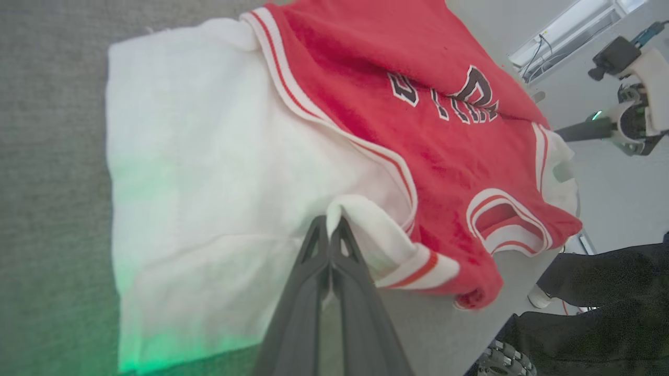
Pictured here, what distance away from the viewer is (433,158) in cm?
17.9

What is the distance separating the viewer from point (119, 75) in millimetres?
94

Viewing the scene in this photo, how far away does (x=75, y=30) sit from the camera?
0.320ft

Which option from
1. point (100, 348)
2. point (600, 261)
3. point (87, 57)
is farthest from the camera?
point (600, 261)

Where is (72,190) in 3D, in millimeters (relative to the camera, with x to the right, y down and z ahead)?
(-86, 3, 82)

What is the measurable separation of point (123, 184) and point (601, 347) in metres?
0.770

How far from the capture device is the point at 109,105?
0.304 ft

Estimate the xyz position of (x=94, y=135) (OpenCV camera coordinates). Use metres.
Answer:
(-0.085, -0.017, 0.090)

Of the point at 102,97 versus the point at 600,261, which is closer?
the point at 102,97

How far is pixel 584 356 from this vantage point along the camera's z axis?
47.9 centimetres

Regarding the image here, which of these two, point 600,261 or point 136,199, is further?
point 600,261

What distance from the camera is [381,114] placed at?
16.7 cm

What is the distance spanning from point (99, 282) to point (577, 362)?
77.5cm

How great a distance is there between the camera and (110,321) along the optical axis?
0.078m

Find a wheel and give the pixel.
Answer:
(502, 361)

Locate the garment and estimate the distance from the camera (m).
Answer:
(366,79), 0.175 m

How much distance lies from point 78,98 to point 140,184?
0.041 meters

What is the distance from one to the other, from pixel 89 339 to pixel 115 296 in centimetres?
1.3

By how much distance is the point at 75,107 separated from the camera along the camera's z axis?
8.9 centimetres
